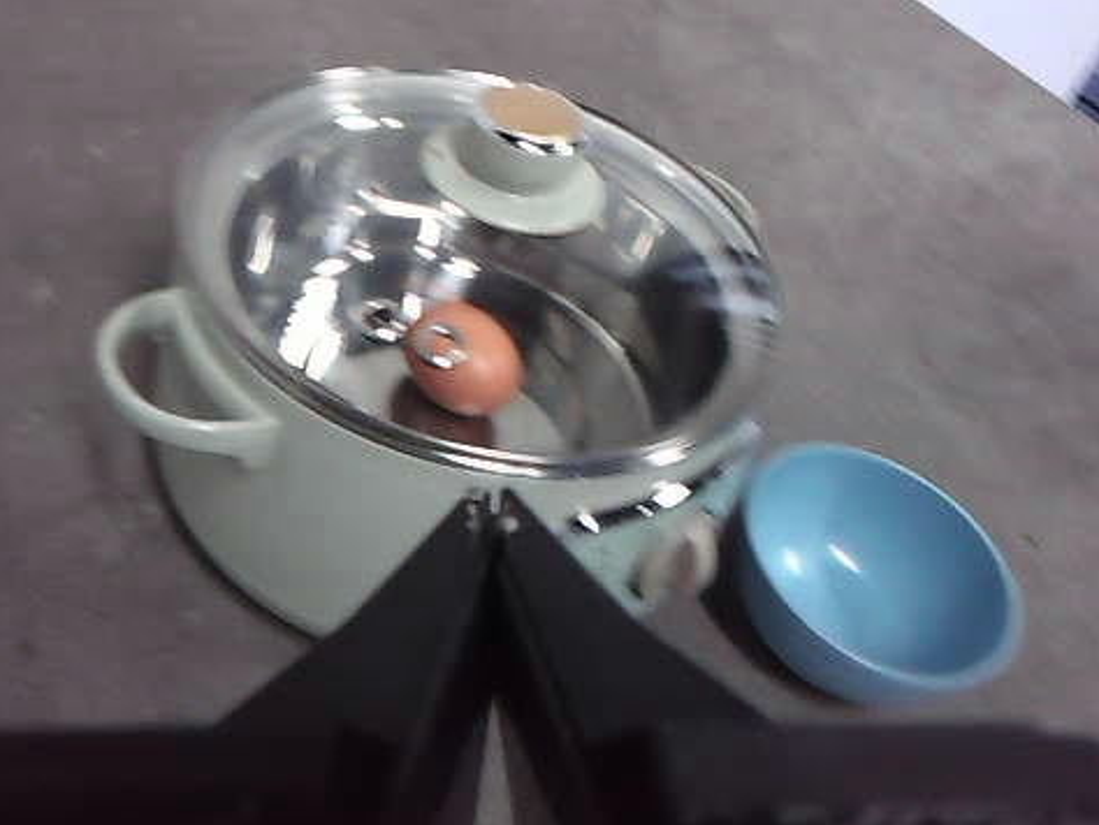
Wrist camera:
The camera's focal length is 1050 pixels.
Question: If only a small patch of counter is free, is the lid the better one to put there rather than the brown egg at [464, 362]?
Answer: no

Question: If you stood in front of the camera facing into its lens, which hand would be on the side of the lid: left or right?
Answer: right

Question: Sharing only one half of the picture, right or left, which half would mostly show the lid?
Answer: left

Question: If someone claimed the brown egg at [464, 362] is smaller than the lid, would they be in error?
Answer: no

